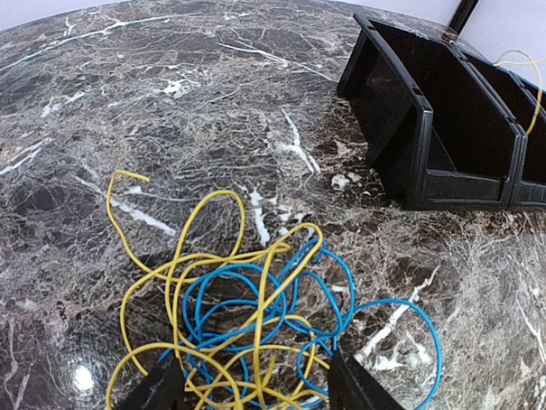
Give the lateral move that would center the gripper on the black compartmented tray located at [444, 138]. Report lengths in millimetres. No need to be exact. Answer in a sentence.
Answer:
The sideways correction needed to align the end effector with the black compartmented tray located at [444, 138] is 194 millimeters right.
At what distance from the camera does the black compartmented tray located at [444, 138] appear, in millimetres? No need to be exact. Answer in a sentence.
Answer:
The distance between the lens and the black compartmented tray located at [444, 138] is 266 millimeters.
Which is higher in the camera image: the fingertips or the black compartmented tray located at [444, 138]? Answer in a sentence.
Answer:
The black compartmented tray located at [444, 138] is higher in the camera image.
